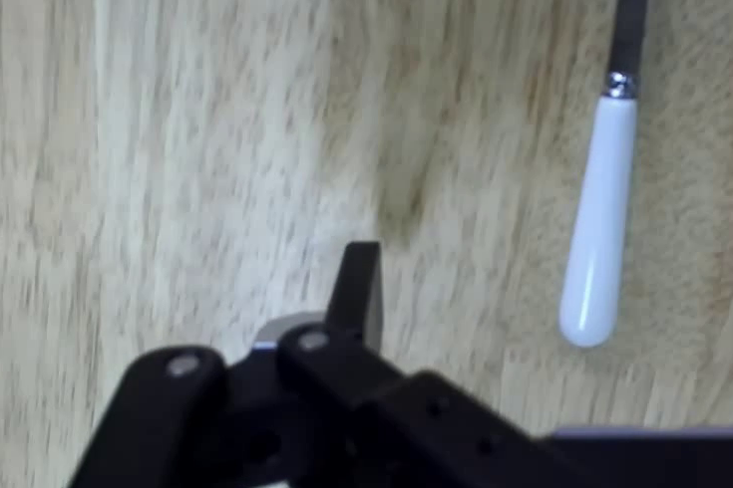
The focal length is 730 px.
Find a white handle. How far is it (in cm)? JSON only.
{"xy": [594, 266], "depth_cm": 16.6}
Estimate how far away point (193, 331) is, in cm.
18.6
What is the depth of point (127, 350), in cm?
18.9
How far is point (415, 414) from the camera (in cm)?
9.0
